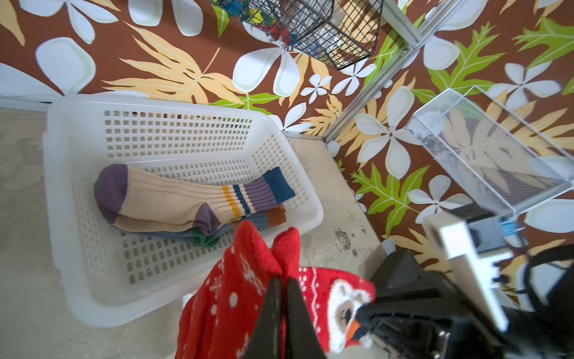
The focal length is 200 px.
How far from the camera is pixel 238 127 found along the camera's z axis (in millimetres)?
438

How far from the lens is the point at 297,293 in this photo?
8.3 cm

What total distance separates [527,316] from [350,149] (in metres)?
0.631

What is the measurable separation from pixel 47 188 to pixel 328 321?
289 mm

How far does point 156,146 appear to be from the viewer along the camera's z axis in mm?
349

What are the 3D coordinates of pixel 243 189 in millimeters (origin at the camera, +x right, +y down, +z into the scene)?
(-88, 19, 410)

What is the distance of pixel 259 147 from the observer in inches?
18.96

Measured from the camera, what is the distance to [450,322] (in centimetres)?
17.4

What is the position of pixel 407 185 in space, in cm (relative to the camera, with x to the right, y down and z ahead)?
(37.3, 1.6, 63.3)

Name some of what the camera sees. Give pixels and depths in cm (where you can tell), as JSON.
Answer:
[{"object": "cream sock", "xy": [173, 199], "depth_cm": 31.7}, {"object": "blue sock", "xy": [257, 221]}]

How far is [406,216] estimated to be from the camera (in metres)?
0.640

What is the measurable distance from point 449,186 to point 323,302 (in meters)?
0.555

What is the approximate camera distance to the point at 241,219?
381 mm

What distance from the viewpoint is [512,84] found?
452 mm

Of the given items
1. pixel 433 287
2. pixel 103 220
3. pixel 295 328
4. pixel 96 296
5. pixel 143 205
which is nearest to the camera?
pixel 295 328

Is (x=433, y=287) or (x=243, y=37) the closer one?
(x=433, y=287)

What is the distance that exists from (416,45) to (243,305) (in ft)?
2.427

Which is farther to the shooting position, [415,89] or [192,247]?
[415,89]
